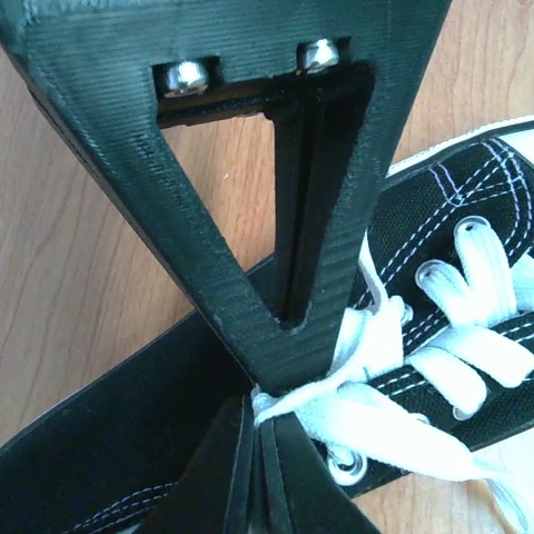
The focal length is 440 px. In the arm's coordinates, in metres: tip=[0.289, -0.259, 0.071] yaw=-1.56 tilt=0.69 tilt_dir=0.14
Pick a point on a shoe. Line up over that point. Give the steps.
Shoe: at (477, 328)
Spot straight below the gripper: (258, 426)
Gap right in the image ≈ 0.053 m
Gap up in the image ≈ 0.021 m
Image right, in the arm's axes = (cos(yaw), sin(yaw)) = (cos(-1.56), sin(-1.56)) = (0.011, -1.000)
Image up, in the arm's axes = (-sin(yaw), cos(yaw)) = (1.000, 0.011)
Move = gap right × image right + gap up × image up = 0.053 × (0.011, -1.000) + 0.021 × (1.000, 0.011) = (0.022, -0.053) m
Goal = tip + move = (0.289, -0.259) + (0.022, -0.053) = (0.311, -0.312) m
Distance to move = √(0.022² + (-0.053)²) = 0.057 m
Lined up before the move (within 0.02 m)? 0.057 ≥ 0.02, so no
